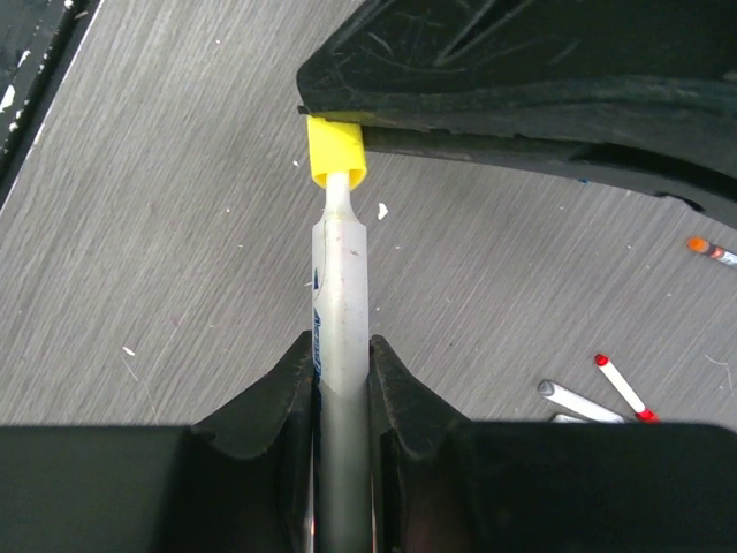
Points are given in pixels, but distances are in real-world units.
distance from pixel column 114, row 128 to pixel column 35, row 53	5.0 cm.
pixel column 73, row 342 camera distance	29.9 cm.
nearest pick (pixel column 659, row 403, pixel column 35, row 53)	Pixel column 35, row 53.
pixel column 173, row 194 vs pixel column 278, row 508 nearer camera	Pixel column 278, row 508.
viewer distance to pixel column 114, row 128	26.9 cm.
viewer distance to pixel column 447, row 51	9.8 cm.
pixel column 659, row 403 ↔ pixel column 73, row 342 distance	46.6 cm.
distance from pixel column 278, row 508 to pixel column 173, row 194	26.2 cm.
